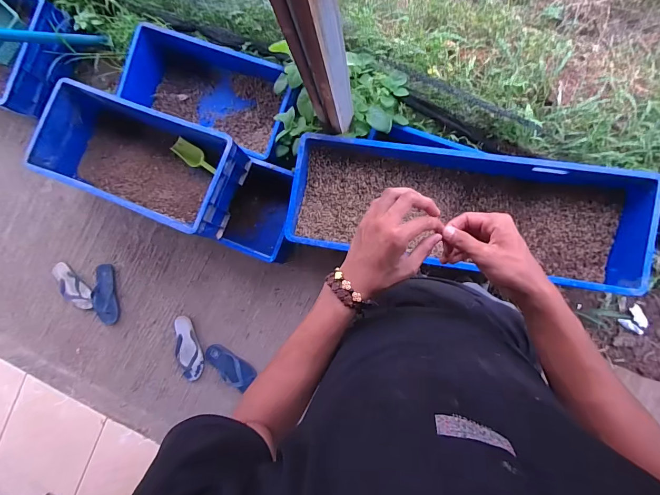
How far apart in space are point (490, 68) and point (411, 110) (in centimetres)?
30.5

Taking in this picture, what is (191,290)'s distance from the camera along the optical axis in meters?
1.494

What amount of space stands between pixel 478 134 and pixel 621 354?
98.6 centimetres

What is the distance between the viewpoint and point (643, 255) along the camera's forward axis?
0.962m

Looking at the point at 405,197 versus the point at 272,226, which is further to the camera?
the point at 272,226

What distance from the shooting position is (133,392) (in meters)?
1.497

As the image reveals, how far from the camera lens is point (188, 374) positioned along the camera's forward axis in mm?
1469

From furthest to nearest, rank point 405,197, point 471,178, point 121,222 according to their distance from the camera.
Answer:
point 121,222
point 471,178
point 405,197

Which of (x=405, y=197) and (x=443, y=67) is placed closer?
(x=405, y=197)

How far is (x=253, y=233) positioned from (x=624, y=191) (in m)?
1.282

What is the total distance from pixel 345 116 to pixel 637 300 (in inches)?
50.28

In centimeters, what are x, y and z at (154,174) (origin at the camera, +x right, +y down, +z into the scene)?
(-65.0, -26.9, 130.1)

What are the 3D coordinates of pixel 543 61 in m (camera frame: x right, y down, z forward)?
(0.735, -0.638, 1.210)

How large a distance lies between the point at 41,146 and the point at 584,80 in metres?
1.931

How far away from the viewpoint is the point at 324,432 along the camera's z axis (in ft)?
0.798

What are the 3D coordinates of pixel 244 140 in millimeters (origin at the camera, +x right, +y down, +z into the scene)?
(-354, -443, 1455)

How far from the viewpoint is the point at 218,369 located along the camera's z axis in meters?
1.468

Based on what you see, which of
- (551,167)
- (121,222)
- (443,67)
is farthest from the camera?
(121,222)

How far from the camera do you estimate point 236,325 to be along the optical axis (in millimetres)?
1473

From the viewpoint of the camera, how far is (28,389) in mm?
1473

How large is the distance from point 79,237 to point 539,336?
5.907ft

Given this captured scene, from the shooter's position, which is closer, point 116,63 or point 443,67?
point 443,67

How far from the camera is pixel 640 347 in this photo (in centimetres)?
130.6
